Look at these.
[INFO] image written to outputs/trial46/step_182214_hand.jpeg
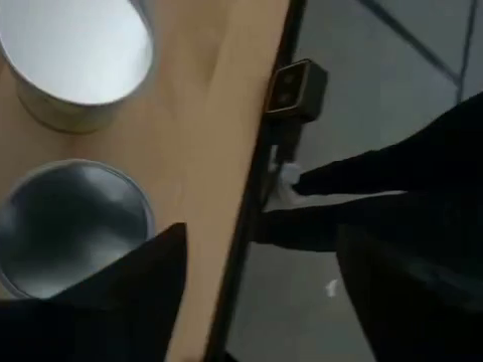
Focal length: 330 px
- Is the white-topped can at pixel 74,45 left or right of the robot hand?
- left
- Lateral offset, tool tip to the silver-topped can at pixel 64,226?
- left 8.4 centimeters
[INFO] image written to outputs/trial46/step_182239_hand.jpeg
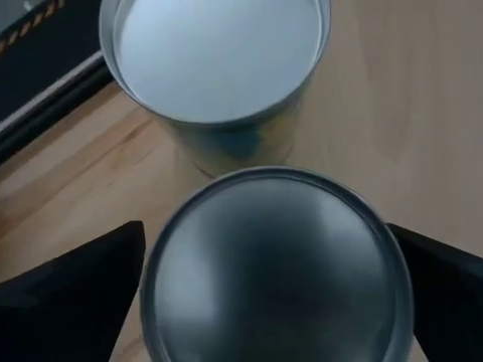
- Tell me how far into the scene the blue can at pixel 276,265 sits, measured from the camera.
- 7.9 centimeters
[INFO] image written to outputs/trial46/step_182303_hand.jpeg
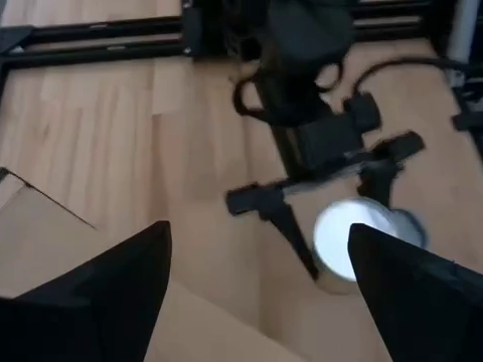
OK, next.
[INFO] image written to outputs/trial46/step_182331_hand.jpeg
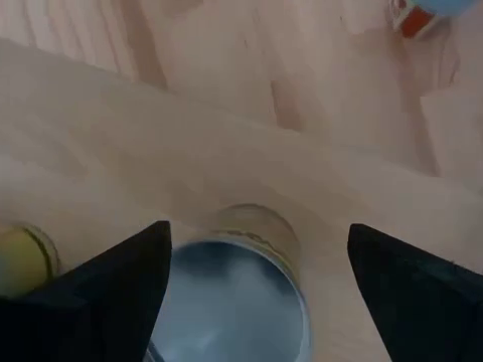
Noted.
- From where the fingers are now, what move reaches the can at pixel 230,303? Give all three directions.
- left 1.2 centimeters, down 2.2 centimeters, back 0.4 centimeters
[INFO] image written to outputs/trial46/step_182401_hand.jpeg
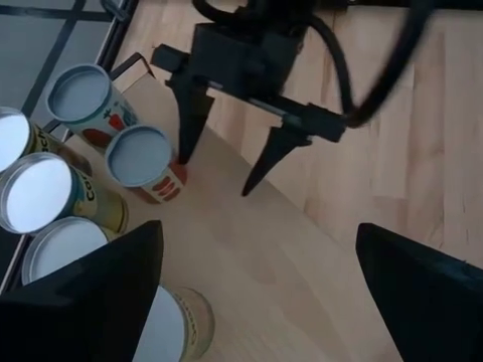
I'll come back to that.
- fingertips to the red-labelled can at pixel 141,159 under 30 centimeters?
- yes
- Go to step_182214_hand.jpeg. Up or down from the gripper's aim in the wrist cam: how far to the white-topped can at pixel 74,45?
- up 6.4 centimeters
